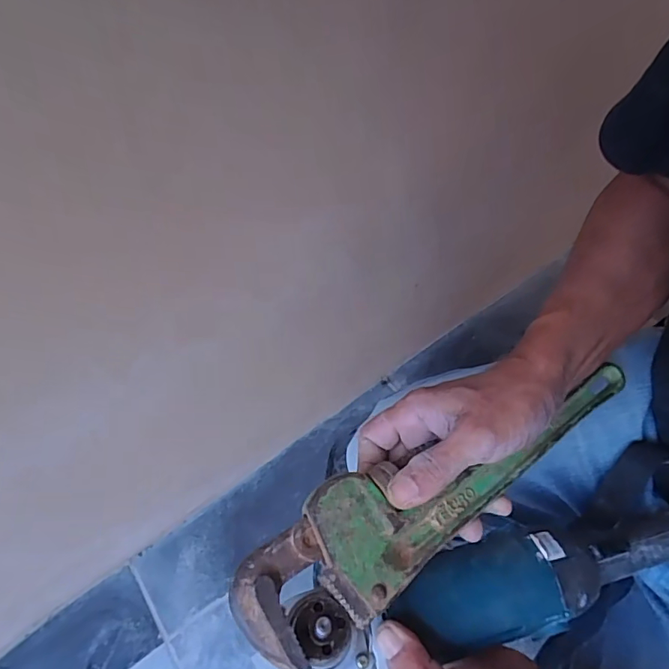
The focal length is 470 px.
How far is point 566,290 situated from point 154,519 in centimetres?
65.2

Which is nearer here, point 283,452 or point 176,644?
point 176,644

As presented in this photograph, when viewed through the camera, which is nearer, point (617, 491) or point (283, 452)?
point (617, 491)

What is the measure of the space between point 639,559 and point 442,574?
0.504 feet

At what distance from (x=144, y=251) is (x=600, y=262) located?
0.38 meters

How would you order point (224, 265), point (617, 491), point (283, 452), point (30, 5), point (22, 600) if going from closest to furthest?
point (30, 5)
point (617, 491)
point (224, 265)
point (22, 600)
point (283, 452)

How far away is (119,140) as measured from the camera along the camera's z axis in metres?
0.35

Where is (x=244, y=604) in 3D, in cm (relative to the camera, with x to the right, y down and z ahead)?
(-4.6, 13.9, 23.5)

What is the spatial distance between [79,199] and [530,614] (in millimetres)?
439

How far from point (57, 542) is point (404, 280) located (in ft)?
1.91

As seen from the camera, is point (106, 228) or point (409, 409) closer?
point (409, 409)

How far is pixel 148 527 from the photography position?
2.286ft

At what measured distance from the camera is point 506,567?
293 mm

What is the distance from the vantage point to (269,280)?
524 millimetres

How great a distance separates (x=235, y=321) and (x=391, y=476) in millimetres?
319

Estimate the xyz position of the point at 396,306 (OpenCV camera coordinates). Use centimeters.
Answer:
(10.0, -4.5, 74.8)

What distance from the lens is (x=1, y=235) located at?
37.1cm

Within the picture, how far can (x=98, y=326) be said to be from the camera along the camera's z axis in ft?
1.47

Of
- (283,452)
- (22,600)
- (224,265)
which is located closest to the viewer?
(224,265)

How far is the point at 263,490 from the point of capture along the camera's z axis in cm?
75.6

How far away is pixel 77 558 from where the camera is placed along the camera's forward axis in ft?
2.07

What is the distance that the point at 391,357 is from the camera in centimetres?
87.0

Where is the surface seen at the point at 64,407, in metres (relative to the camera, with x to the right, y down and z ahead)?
(-0.265, 0.072, 0.462)
